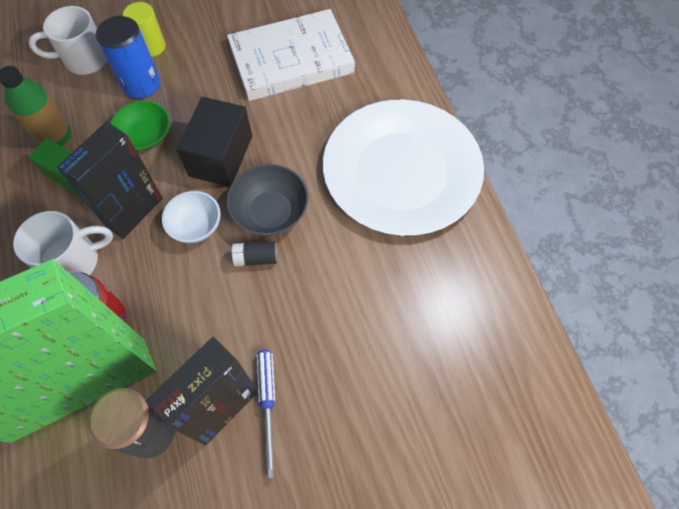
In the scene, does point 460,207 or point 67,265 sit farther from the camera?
point 460,207

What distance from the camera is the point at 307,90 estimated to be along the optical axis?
0.970 meters

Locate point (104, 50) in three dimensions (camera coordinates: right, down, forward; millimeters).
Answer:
(-357, -311, 866)

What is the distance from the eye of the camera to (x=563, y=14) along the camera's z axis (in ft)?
6.555

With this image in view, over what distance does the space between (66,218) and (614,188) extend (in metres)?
1.521

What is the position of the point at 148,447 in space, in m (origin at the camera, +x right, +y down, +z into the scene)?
(-0.224, 0.226, 0.667)

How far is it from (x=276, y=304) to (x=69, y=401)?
29.0 cm

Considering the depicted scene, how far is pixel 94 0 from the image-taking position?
105.9 cm

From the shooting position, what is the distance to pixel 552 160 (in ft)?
5.726

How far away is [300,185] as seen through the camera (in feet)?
2.815

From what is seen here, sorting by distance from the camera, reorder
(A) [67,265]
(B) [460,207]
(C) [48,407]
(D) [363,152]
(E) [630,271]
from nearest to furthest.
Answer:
1. (C) [48,407]
2. (A) [67,265]
3. (B) [460,207]
4. (D) [363,152]
5. (E) [630,271]

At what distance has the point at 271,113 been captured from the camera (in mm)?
950

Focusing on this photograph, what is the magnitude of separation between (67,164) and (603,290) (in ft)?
4.544

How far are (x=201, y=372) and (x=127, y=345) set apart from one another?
0.434 feet

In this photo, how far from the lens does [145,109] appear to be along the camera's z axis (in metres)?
0.935

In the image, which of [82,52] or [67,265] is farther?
[82,52]

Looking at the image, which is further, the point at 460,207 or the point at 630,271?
the point at 630,271

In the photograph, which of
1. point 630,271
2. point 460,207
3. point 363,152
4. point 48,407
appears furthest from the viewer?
point 630,271

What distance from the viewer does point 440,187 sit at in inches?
34.83

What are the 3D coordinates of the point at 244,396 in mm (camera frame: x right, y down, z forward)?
(-120, 179, 716)

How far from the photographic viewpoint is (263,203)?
2.867 feet

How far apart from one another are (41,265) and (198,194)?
13.52 inches

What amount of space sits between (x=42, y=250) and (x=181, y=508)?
420 mm
